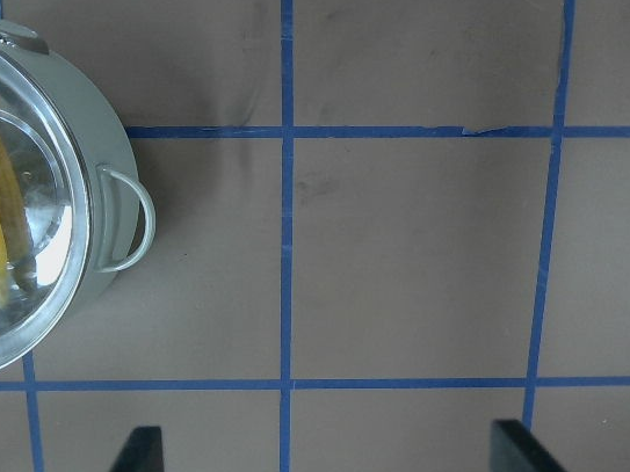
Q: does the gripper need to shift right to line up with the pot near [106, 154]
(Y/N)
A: N
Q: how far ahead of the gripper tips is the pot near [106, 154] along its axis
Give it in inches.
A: 8.9 inches
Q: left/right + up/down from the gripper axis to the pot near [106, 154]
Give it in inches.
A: left: 5.4 inches, up: 3.7 inches
